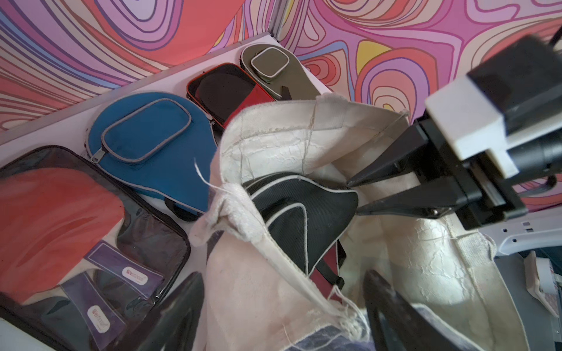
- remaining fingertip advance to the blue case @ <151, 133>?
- Still 29.2 centimetres.
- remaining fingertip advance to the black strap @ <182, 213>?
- Still 21.9 centimetres.
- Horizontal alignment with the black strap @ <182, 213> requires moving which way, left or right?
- Going by the photo, left.
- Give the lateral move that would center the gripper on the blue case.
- I'd say 24.2 centimetres left.
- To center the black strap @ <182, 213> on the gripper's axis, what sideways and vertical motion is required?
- It's 17.7 centimetres left and 13.1 centimetres down.
